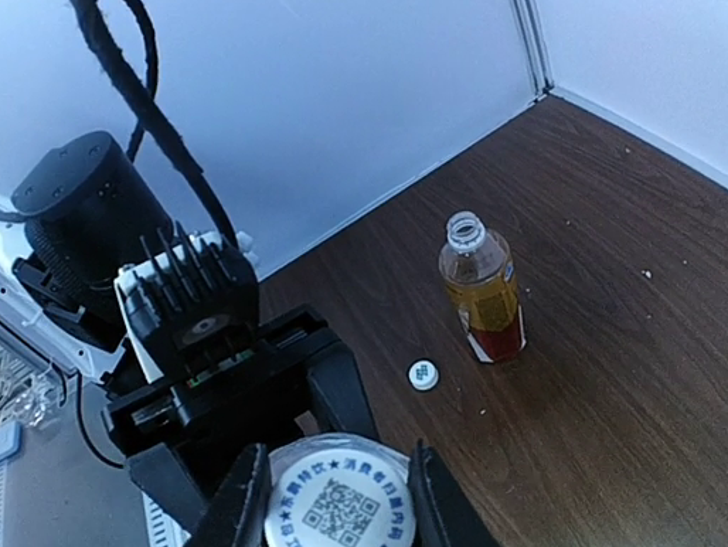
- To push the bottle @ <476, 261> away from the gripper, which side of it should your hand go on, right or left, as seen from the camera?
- left
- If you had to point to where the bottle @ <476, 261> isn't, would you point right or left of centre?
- left
